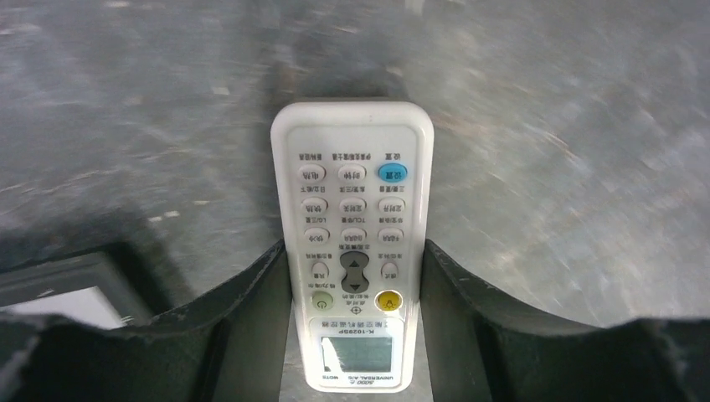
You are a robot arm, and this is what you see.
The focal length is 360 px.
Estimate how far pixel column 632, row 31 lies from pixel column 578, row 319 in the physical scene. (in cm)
13.1
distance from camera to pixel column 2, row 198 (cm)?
13.9
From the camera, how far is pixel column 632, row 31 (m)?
0.114
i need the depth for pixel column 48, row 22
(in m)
0.110
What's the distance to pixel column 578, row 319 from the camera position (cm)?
17.8
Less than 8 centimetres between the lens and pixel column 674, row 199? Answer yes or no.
No.
